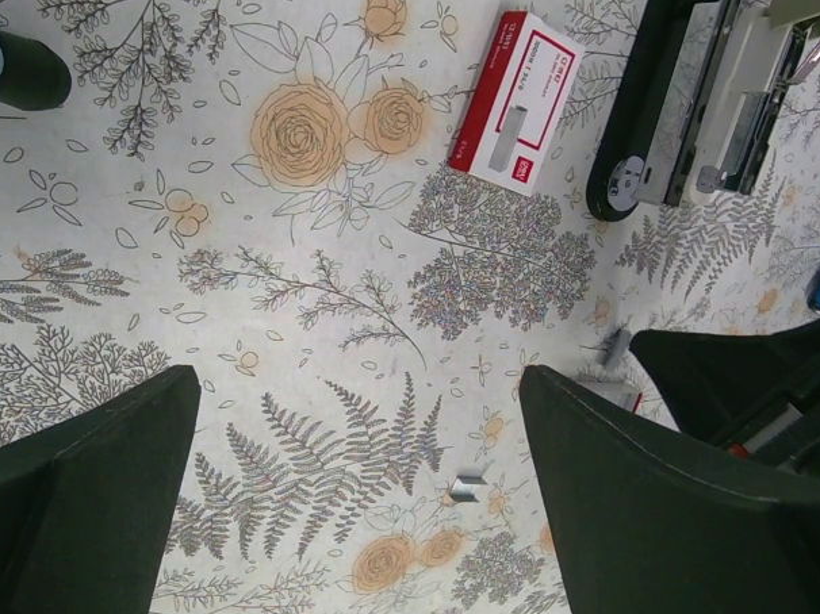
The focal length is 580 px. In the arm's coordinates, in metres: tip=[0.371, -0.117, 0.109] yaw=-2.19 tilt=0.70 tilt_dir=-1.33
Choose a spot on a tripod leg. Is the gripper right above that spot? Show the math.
Tripod leg: at (19, 69)
Where the gripper would land: (246, 268)
Error right in the image ≈ -0.065 m
Error up in the image ≈ 0.072 m
Image right, in the arm's axes = (cos(yaw), sin(yaw)) = (cos(-2.19), sin(-2.19)) = (-0.580, -0.814)
Image up, in the arm's axes = (-sin(yaw), cos(yaw)) = (0.814, -0.580)
Move = error right × image right + error up × image up = -0.065 × (-0.580, -0.814) + 0.072 × (0.814, -0.580) = (0.096, 0.011) m
Goal = tip + move = (0.371, -0.117) + (0.096, 0.011) = (0.467, -0.106) m
Distance to move = √(0.096² + 0.011²) = 0.097 m
Lined up (within 0.02 m)? 0.097 ≥ 0.02, so no
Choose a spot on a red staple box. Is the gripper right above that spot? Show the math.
Red staple box: at (517, 95)
Where the gripper would land: (246, 268)
Error right in the image ≈ 0.114 m
Error up in the image ≈ 0.064 m
Image right, in the arm's axes = (cos(yaw), sin(yaw)) = (cos(-2.19), sin(-2.19)) = (-0.580, -0.814)
Image up, in the arm's axes = (-sin(yaw), cos(yaw)) = (0.814, -0.580)
Move = error right × image right + error up × image up = 0.114 × (-0.580, -0.814) + 0.064 × (0.814, -0.580) = (-0.014, -0.130) m
Goal = tip + move = (0.371, -0.117) + (-0.014, -0.130) = (0.357, -0.247) m
Distance to move = √((-0.014)² + (-0.130)²) = 0.131 m
Lined up (within 0.02 m)? 0.131 ≥ 0.02, so no
